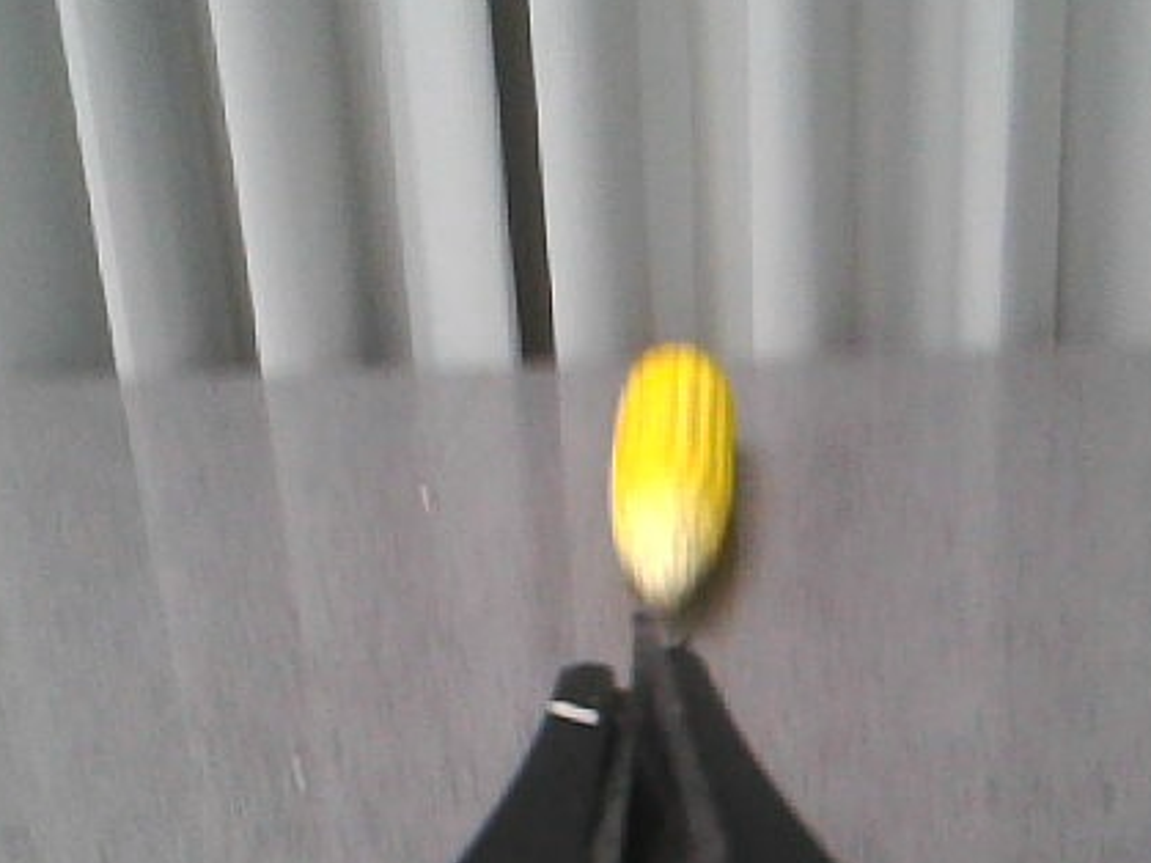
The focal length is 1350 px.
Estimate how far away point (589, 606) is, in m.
0.478
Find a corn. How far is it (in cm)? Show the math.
Pixel: (671, 465)
Edges: (611, 478), (734, 478)
Size in the image = 734 - 611 = 123 px
Actual size ≈ 4.6 cm
Depth = focal length · actual size / size in the image = 1350 · 4.6 / 123 = 50.5 cm
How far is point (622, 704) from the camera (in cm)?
10.3
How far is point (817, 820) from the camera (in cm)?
35.3
